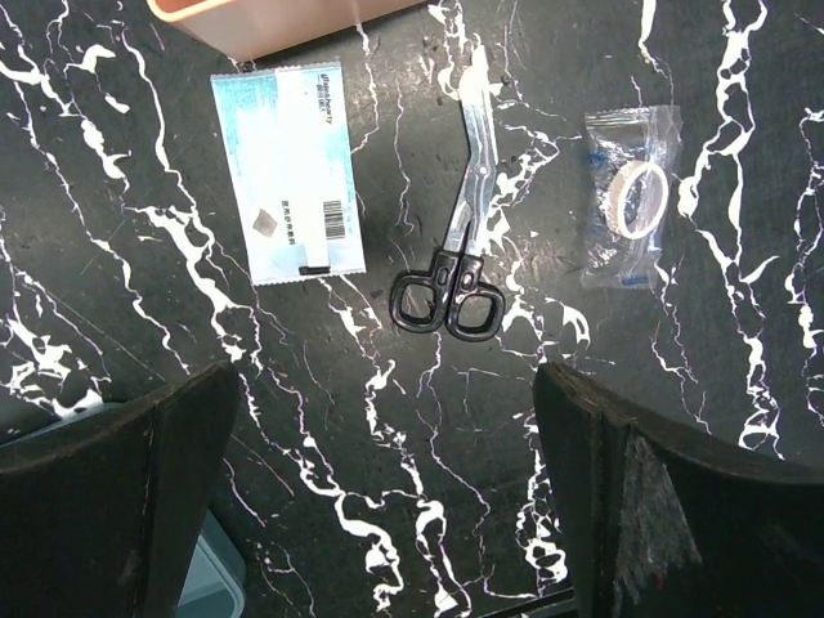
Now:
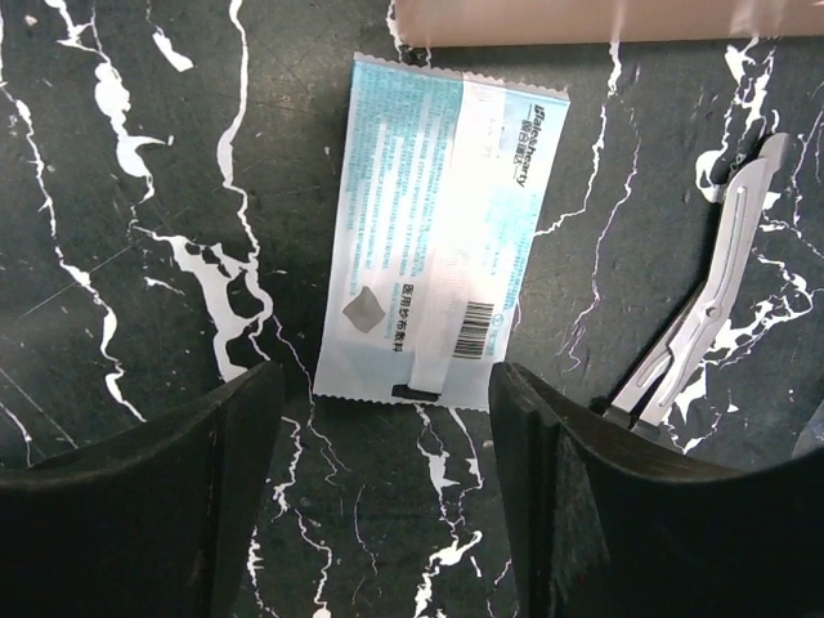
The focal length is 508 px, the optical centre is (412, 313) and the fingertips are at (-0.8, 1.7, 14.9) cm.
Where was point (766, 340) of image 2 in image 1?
[536, 181]
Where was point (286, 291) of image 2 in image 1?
[218, 224]
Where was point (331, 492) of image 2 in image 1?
[286, 350]
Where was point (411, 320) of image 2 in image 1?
[293, 222]
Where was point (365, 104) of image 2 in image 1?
[224, 102]
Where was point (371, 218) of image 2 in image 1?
[250, 166]
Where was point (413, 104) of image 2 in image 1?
[251, 94]
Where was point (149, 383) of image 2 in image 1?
[158, 301]
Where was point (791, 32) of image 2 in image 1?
out of view
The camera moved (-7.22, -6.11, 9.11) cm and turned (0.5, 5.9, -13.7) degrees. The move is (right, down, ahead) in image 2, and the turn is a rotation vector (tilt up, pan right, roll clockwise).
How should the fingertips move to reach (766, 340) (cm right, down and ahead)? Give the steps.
Same point in image 1: (536, 181)
Lens distortion: small
Corrected for the turn = (536, 181) rotated by (-0.5, -5.9, 13.7) degrees = (508, 215)
Parallax in x = 508 - 766 = -258 px
Pixels from centre = 508 - 412 = 96 px
Depth = (focal length × move right - pixels from centre × move ahead) / parallax = (508 × (-7.22) - 96 × 9.11) / (-258) = (-3667.76 - 874.56) / (-258) = -4542.32 / (-258) = 17.6 cm
Right of the camera = (x - centre x) × depth / focal length = (766 - 412) × 17.6 / 508 = 12.3 cm
Down from the camera = (y - centre y) × depth / focal length = (340 - 313) × 17.6 / 508 = 0.9 cm
Offset = (right, down, depth) - fingertips = (12.3, 0.9, 17.6) - (-0.8, 1.7, 14.9) = (13.1, -0.8, 2.7) cm
Between the fingers? no
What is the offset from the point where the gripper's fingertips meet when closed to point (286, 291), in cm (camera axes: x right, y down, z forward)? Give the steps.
Same point in image 1: (218, 224)
Lens distortion: small
Corrected for the turn = (218, 224) rotated by (-0.5, -5.9, 13.7) degrees = (184, 173)
Parallax in y = 173 - 291 = -118 px
Pixels from centre = 173 - 313 = -140 px
Depth = (focal length × move down - pixels from centre × move ahead) / parallax = (508 × (-6.11) - (-140) × 9.11) / (-118) = (-3103.88 - (-1275.4)) / (-118) = -1828.48 / (-118) = 15.5 cm
Right of the camera = (x - centre x) × depth / focal length = (286 - 412) × 15.5 / 508 = -3.8 cm
Down from the camera = (y - centre y) × depth / focal length = (291 - 313) × 15.5 / 508 = -0.7 cm
Offset = (right, down, depth) - fingertips = (-3.8, -0.7, 15.5) - (-0.8, 1.7, 14.9) = (-3.0, -2.4, 0.6) cm
Between the fingers? no
